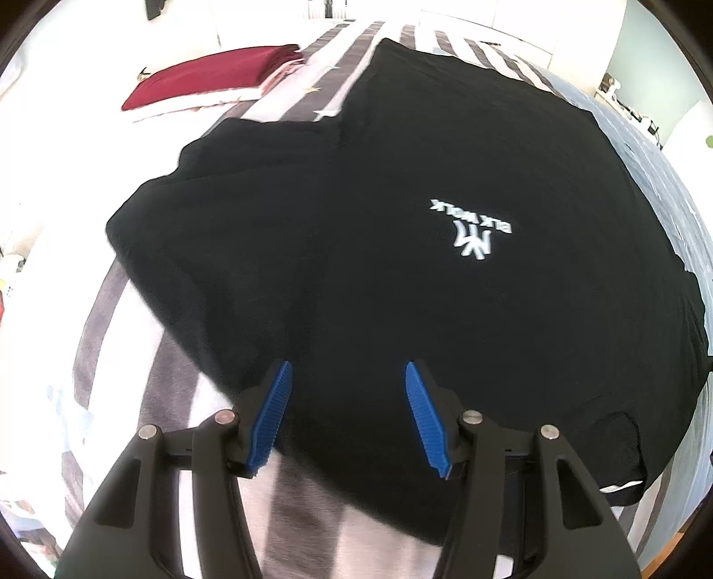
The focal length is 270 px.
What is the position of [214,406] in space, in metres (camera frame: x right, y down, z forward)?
(-0.067, 0.054, 0.119)

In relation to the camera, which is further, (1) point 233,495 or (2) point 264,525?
(2) point 264,525

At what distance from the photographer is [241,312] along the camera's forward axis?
0.136 m

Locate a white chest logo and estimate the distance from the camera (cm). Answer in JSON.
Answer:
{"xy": [473, 229], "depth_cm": 16.1}

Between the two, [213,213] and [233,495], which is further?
[213,213]

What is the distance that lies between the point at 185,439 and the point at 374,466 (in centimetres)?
8.2

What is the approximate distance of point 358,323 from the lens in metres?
0.137

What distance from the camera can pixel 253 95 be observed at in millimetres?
246

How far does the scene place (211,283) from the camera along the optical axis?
14.2cm

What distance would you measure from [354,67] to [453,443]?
41.8 centimetres

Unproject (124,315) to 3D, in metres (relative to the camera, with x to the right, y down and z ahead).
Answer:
(-0.147, 0.012, 0.138)

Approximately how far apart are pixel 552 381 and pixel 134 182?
14.50 inches

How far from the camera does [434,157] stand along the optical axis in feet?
0.630

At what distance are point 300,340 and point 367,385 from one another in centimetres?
3.9

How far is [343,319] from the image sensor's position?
13.7 centimetres

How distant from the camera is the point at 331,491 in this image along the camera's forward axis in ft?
0.339

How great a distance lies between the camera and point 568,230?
0.545ft
